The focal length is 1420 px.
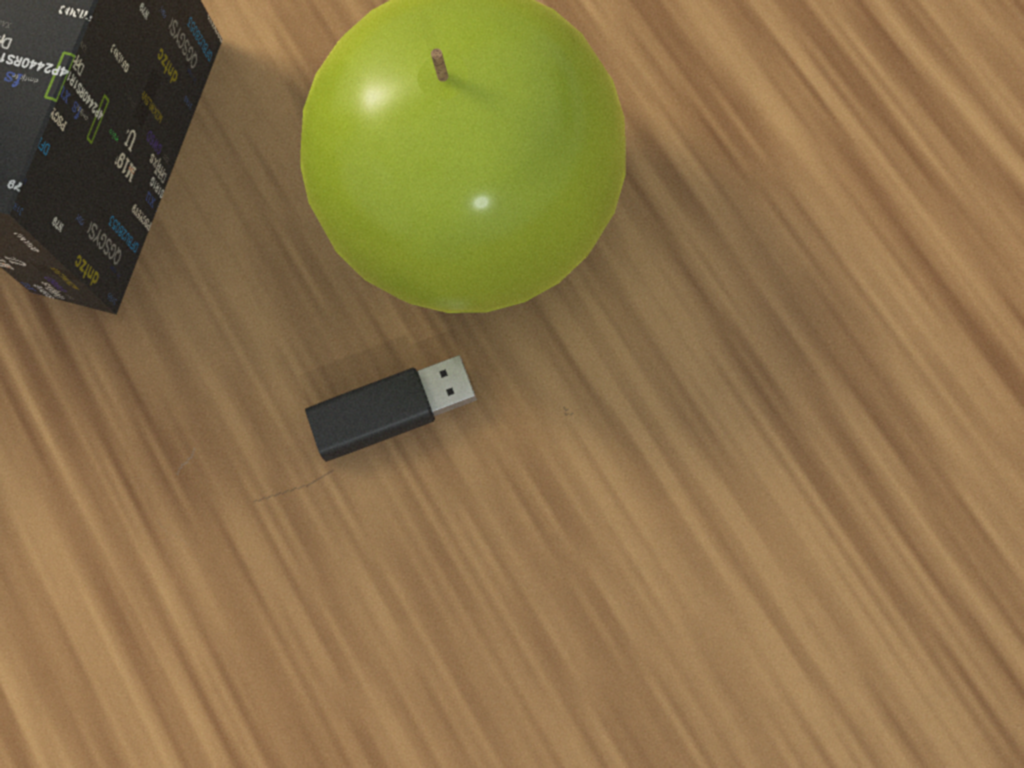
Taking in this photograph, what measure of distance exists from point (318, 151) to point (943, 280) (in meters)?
0.165

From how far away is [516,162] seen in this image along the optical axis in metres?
0.318

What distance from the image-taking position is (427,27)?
325mm

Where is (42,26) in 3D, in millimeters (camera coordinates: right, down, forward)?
(-111, -85, 338)

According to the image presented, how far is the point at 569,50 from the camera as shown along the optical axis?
1.084 feet

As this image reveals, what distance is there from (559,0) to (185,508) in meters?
0.176

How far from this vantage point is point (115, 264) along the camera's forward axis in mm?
382

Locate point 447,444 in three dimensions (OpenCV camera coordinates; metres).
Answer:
(-0.017, 0.016, 0.371)

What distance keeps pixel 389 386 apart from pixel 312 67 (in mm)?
103

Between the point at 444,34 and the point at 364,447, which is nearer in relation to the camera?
the point at 444,34

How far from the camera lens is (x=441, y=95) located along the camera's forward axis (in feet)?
1.042

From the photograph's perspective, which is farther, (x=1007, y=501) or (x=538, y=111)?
(x=1007, y=501)

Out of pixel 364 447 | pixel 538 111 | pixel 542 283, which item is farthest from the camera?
pixel 364 447

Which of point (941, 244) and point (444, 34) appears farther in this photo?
point (941, 244)

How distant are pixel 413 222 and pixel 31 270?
0.113 metres

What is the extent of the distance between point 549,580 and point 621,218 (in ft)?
0.328

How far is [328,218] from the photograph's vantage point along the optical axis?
33.7 centimetres

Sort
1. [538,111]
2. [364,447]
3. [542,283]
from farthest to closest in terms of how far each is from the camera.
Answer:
[364,447] → [542,283] → [538,111]

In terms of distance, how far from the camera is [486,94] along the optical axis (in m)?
0.318

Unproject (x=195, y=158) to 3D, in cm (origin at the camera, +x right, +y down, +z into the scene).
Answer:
(-9.0, -6.4, 40.3)

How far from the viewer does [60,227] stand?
0.349 meters

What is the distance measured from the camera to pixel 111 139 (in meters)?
0.363

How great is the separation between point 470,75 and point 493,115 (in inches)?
0.42
